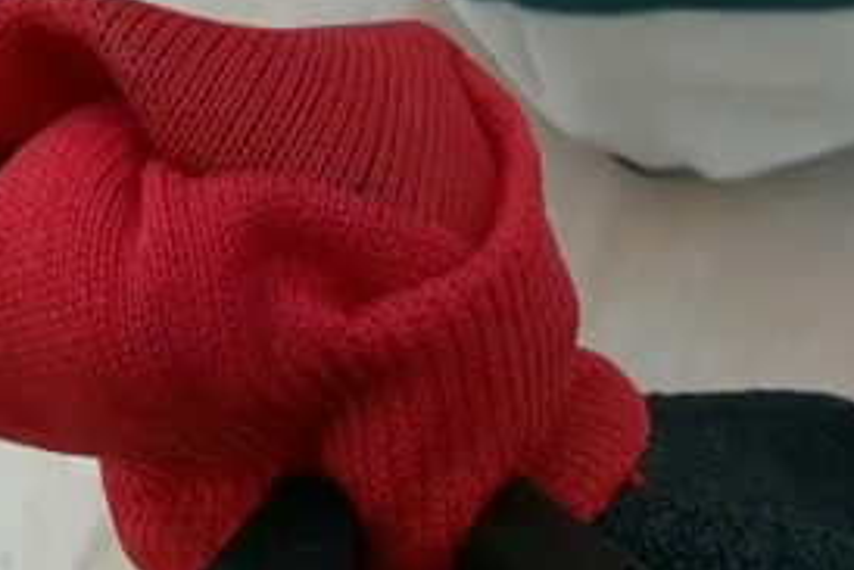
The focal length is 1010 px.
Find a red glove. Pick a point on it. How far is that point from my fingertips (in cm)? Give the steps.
Where the fingertips would meet: at (372, 476), depth ≈ 11.0 cm
Red glove: at (207, 263), depth ≈ 8.1 cm
Forward = object depth − fingertip depth = 8.1 − 11.0 = -2.9 cm
Right of the fingertips ≈ -1.6 cm
Down from the fingertips ≈ -2.2 cm
Distance = √(forward² + right² + down²) = √((-2.9)² + (-1.6)² + (-2.2)²) = 4.0 cm
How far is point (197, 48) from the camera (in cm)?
9.0
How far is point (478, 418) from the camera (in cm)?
8.5
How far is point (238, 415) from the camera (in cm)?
8.6
